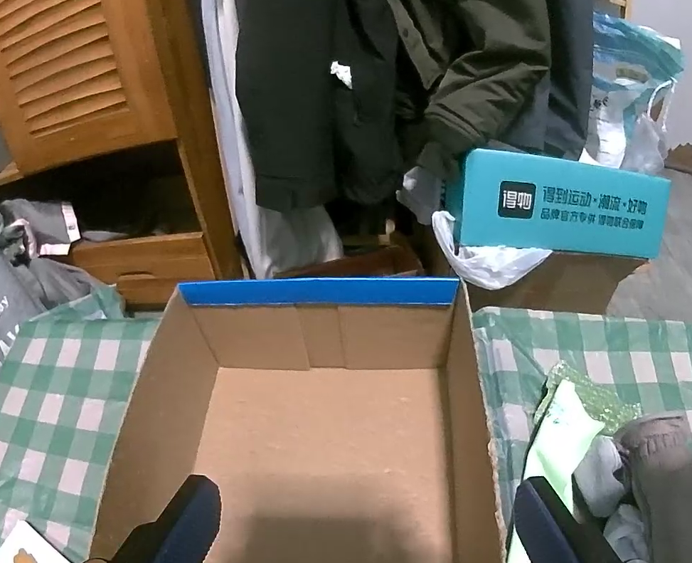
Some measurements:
3D distance between point [17, 347] and point [177, 319]: 298 mm
point [675, 168] minus point [486, 356] depth: 1125 mm
depth of point [35, 282]: 715 mm
point [17, 347] z distance from camera: 432 mm
viewer distance to point [674, 123]: 1381 mm
point [486, 356] to point [674, 123] straight line: 1781 mm
point [177, 319] observed depth: 333 mm
